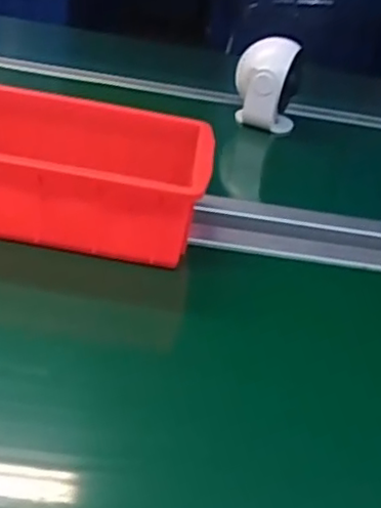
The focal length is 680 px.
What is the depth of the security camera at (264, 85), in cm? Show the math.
Edge pixels: (271, 36), (260, 129)
Physical span ~ 15.0 cm
Apparent span = sqrt((271 - 260)**2 + (129 - 36)**2) = 94 px
Depth = focal length * physical span / apparent span = 680 * 15.0 / 94 = 108.5 cm
